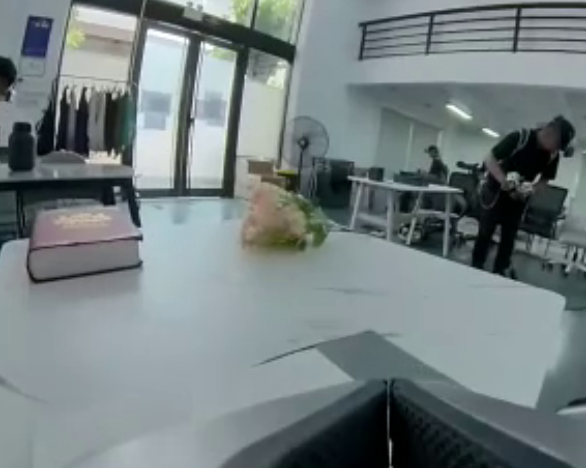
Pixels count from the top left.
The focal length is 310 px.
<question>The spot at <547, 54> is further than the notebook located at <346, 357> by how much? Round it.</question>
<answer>2.7 meters</answer>
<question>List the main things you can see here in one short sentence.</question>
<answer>I can see a white table, a thick book, a bunch of flowers, a standing fan, a clothes rack, glass doors, chairs and people.</answer>
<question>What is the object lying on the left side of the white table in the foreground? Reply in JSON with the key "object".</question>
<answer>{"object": "thick book with a reddish cover"}</answer>
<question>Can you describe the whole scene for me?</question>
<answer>This is a bright indoor space with glass doors, a railing along an upper level and several tables and chairs. A thick book and a bunch of pale pink flowers lie on a white table in front, with dark gripper parts at the bottom edge. Behind it are a rack of clothes, a standing fan and a person in dark clothes looking down at something in their hands.</answer>
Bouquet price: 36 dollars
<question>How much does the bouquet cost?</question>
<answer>The bouquet costs 36 dollars.</answer>
